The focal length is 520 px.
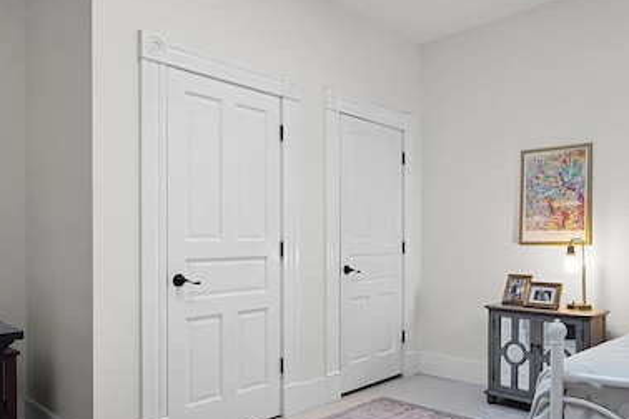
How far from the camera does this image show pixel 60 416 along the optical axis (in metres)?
2.84

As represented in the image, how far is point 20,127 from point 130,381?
5.98ft

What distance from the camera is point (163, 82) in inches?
115

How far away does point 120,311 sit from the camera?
2676mm

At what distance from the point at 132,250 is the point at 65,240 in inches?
17.2

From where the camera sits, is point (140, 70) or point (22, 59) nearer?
point (140, 70)

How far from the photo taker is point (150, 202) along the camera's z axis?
282cm

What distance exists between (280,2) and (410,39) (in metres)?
1.40

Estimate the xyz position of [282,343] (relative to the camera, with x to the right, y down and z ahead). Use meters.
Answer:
(-0.20, 0.88, 3.33)

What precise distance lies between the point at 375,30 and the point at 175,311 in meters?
2.68

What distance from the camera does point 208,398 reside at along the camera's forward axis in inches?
115

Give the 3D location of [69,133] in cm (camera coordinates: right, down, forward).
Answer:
(-128, -38, 292)

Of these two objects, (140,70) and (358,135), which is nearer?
(140,70)

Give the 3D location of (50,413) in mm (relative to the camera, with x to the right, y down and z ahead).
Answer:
(-1461, 1146, 2932)

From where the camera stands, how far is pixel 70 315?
111 inches

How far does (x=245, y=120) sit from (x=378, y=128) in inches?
51.0

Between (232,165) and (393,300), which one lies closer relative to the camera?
(232,165)

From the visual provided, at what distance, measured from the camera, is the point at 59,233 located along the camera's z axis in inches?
118

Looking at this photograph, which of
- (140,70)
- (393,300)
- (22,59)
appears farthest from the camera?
(393,300)

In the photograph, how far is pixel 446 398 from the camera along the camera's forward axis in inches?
142

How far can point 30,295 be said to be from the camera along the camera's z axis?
3.32m

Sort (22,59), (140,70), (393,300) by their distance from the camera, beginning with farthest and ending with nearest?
(393,300) > (22,59) > (140,70)

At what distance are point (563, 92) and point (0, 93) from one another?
367 cm
